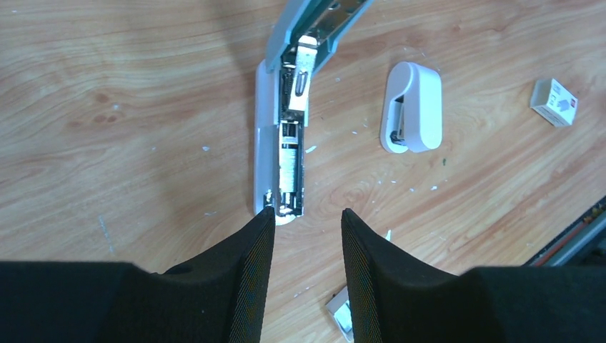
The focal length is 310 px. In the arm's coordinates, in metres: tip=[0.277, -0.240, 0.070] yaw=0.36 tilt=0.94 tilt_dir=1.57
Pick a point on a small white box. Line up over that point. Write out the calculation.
Small white box: pixel (556, 101)
Where the gripper would land: (281, 204)
Gap right in the image ≈ 0.302 m
Gap up in the image ≈ 0.095 m
Image right, in the arm's axes = (cos(yaw), sin(yaw)) = (cos(0.36), sin(0.36)) = (0.936, 0.352)
Image up, in the arm's axes = (-sin(yaw), cos(yaw)) = (-0.352, 0.936)
Move = gap right × image right + gap up × image up = 0.302 × (0.936, 0.352) + 0.095 × (-0.352, 0.936) = (0.249, 0.195) m
Target = tip + move = (0.277, -0.240) + (0.249, 0.195) = (0.526, -0.045) m
Distance to move = √(0.249² + 0.195²) = 0.316 m
Already lined up (within 0.02 m)? 0.316 ≥ 0.02, so no
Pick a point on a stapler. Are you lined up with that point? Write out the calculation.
Stapler: pixel (281, 153)
Where the gripper would land: (281, 204)
Gap right in the image ≈ -0.002 m
Gap up in the image ≈ 0.029 m
Image right, in the arm's axes = (cos(yaw), sin(yaw)) = (cos(0.36), sin(0.36)) = (0.936, 0.352)
Image up, in the arm's axes = (-sin(yaw), cos(yaw)) = (-0.352, 0.936)
Move = gap right × image right + gap up × image up = -0.002 × (0.936, 0.352) + 0.029 × (-0.352, 0.936) = (-0.012, 0.026) m
Target = tip + move = (0.277, -0.240) + (-0.012, 0.026) = (0.265, -0.214) m
Distance to move = √((-0.012)² + 0.026²) = 0.029 m
Lined up (within 0.02 m)? 0.029 ≥ 0.02, so no
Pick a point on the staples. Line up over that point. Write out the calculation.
Staples: pixel (341, 320)
Where the gripper would land: (281, 204)
Gap right in the image ≈ 0.056 m
Gap up in the image ≈ -0.089 m
Image right, in the arm's axes = (cos(yaw), sin(yaw)) = (cos(0.36), sin(0.36)) = (0.936, 0.352)
Image up, in the arm's axes = (-sin(yaw), cos(yaw)) = (-0.352, 0.936)
Move = gap right × image right + gap up × image up = 0.056 × (0.936, 0.352) + (-0.089) × (-0.352, 0.936) = (0.084, -0.064) m
Target = tip + move = (0.277, -0.240) + (0.084, -0.064) = (0.361, -0.304) m
Distance to move = √(0.084² + (-0.064)²) = 0.106 m
Already lined up (within 0.02 m)? 0.106 ≥ 0.02, so no
